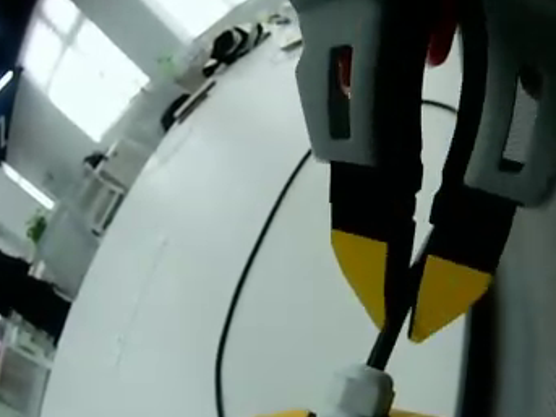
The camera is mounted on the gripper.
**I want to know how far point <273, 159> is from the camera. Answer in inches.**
22.2 inches

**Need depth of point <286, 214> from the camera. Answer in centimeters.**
44.2 centimeters

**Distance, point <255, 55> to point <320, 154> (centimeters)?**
127.8 centimeters

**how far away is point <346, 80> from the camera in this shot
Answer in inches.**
3.6 inches

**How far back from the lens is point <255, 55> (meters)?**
1.238 meters

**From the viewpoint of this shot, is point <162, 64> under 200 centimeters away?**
no

